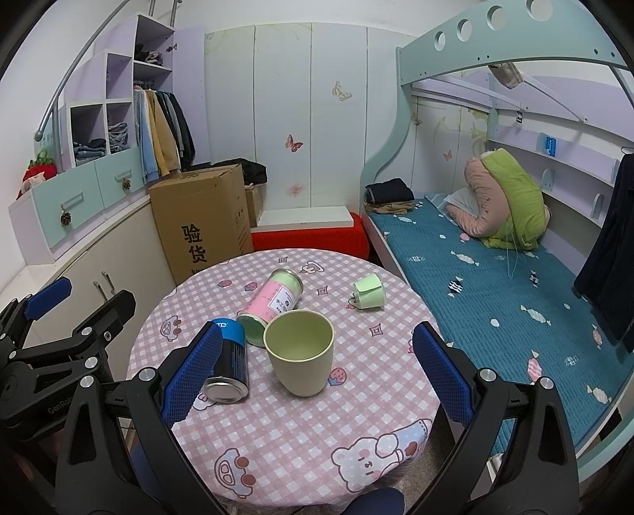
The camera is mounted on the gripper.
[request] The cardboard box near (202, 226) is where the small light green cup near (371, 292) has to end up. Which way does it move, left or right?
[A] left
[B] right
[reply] [A]
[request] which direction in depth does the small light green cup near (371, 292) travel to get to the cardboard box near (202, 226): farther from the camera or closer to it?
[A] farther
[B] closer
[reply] [A]
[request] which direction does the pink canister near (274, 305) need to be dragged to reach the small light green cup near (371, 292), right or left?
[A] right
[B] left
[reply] [A]
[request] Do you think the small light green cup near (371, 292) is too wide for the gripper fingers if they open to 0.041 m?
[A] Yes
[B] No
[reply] [A]
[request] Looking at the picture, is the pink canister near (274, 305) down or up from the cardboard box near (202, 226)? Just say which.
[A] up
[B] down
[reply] [B]
